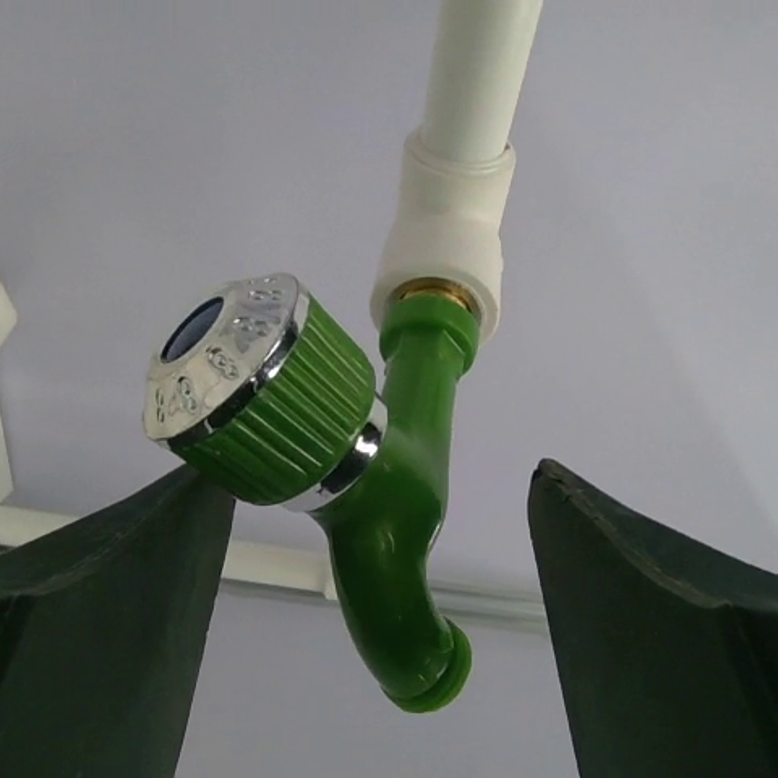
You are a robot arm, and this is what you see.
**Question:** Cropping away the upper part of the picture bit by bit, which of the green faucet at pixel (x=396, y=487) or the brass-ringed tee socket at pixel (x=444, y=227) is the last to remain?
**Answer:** the green faucet

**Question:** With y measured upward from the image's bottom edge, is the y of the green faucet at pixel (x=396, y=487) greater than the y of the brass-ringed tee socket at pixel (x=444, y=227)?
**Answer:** no

